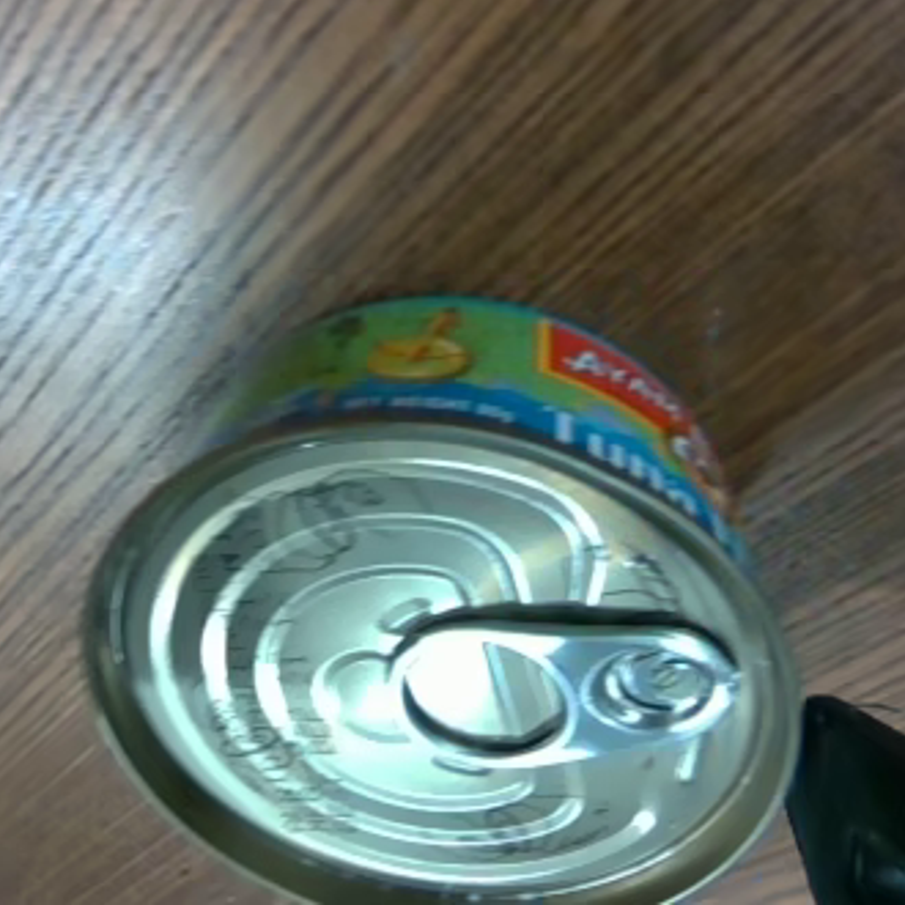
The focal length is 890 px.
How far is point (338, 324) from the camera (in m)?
0.106
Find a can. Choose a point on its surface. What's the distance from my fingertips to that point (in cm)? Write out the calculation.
Where the fingertips would meet: at (357, 735), depth ≈ 9.5 cm
Can: at (442, 670), depth ≈ 9.3 cm
Ahead = object depth - fingertip depth = 9.3 - 9.5 = -0.2 cm
Right of the fingertips ≈ 0.9 cm
Down from the fingertips ≈ -0.7 cm
Distance = √(ahead² + right² + down²) = √((-0.2)² + 0.9² + (-0.7)²) = 1.2 cm
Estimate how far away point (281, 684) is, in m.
0.100
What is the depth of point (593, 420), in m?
0.088
